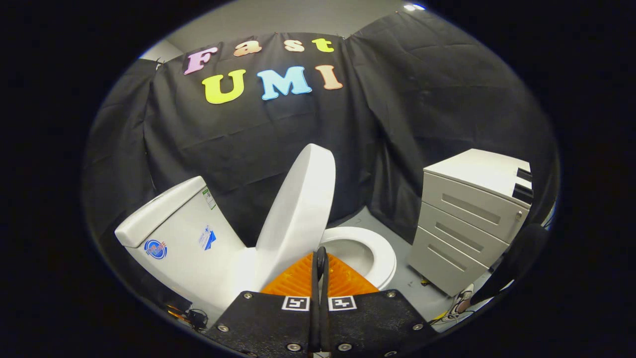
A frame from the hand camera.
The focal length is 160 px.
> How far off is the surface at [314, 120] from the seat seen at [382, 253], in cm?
Roughly 103.8 cm.
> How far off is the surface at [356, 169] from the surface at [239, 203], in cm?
Roughly 93.9 cm.
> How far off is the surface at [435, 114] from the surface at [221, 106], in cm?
Roughly 134.1 cm.
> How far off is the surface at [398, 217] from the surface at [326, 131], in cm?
Roughly 91.9 cm.
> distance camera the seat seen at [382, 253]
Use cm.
Roughly 34.4 cm.
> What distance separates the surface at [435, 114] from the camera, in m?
Roughly 0.678 m.
